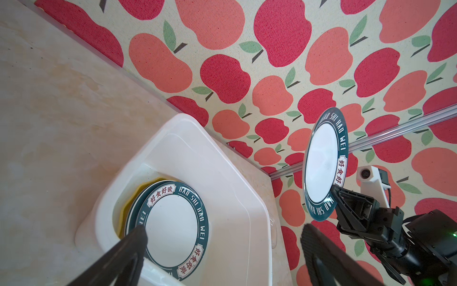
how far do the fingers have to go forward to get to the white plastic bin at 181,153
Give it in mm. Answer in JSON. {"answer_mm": 245}
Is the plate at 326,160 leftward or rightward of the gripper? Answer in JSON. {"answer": "right"}
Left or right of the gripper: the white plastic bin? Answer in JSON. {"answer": "left"}
